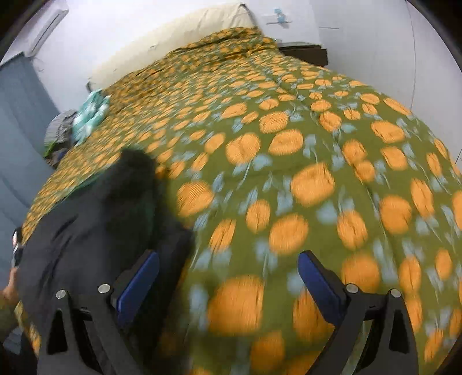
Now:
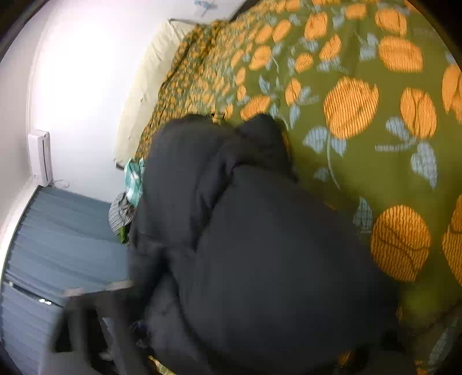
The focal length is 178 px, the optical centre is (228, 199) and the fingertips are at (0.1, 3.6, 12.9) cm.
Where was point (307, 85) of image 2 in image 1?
[233, 247]
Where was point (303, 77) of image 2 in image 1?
[241, 232]
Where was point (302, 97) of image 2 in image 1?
[219, 252]
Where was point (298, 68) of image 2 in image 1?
[249, 214]
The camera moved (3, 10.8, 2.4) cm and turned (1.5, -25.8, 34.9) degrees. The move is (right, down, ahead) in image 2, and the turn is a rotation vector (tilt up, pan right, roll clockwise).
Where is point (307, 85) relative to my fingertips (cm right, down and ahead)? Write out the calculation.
Same point in image 1: (233, 247)
Lens distortion: too large to triangulate
Estimated depth ≈ 11.1 cm
Right of the camera ≈ 6.4 cm
Down from the camera ≈ -9.2 cm
Offset = (right, down, depth) - fingertips = (6.4, -9.2, 11.1) - (0.1, 3.6, 12.9) = (6.3, -12.8, -1.8) cm
Would the fingertips close on that exact spot? no
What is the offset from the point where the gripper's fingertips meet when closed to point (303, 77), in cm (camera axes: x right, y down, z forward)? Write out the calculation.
Same point in image 1: (241, 232)
Lens distortion: too large to triangulate
Estimated depth ≈ 11.6 cm
Right of the camera ≈ 6.4 cm
Down from the camera ≈ -10.5 cm
Offset = (right, down, depth) - fingertips = (6.4, -10.5, 11.6) - (0.1, 3.6, 12.9) = (6.3, -14.1, -1.3) cm
Would the fingertips close on that exact spot? no
